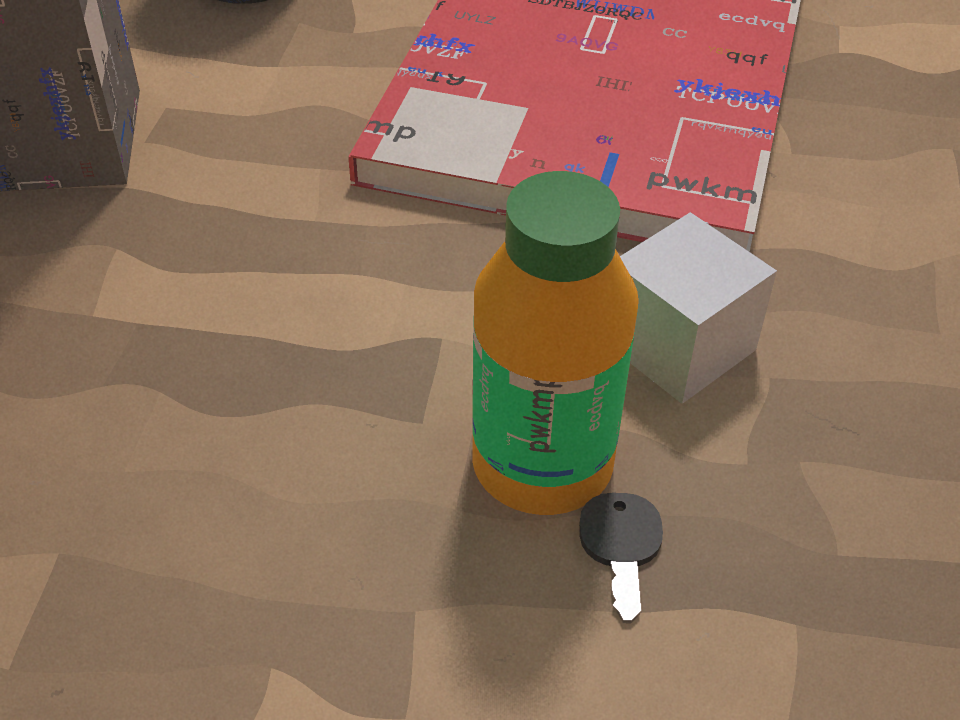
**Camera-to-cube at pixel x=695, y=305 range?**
That's 0.394 m.

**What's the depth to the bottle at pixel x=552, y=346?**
Roughly 0.329 m.

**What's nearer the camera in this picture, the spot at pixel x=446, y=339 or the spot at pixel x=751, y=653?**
It looks like the spot at pixel x=751, y=653 is nearer.

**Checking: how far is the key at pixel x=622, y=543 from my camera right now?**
That's 0.374 m.

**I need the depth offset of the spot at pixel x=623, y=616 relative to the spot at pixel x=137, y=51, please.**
Just about -0.197 m.

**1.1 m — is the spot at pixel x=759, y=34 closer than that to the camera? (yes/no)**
Yes.

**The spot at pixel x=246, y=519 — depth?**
Roughly 0.382 m.

